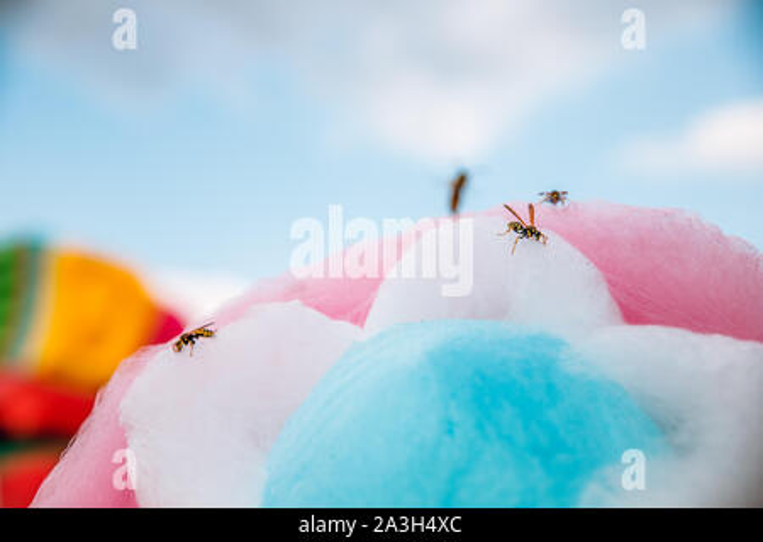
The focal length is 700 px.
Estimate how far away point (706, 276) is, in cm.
28.9
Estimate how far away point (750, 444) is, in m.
0.241
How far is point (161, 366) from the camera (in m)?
0.271
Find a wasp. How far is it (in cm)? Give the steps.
Location: (524, 227)
Edge pixels: (504, 205), (545, 243)
Size in the image = sqrt((545 - 504)^2 + (243 - 205)^2) = 56 px
Real size ≈ 2.2 cm
Distance = focal length * real size / size in the image = 700 * 2.2 / 56 = 27.5 cm
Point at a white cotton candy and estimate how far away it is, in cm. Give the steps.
Location: (501, 285)
Edge pixels: (382, 285), (606, 285)
Size in the image = 606 - 382 = 224 px
Real size ≈ 8.8 cm
Distance = focal length * real size / size in the image = 700 * 8.8 / 224 = 27.5 cm
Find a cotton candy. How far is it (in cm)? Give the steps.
Location: (455, 422)
Edge pixels: (278, 439), (638, 409)
Size in the image = sqrt((638 - 278)^2 + (439 - 409)^2) = 361 px
Real size ≈ 12.4 cm
Distance = focal length * real size / size in the image = 700 * 12.4 / 361 = 24.0 cm
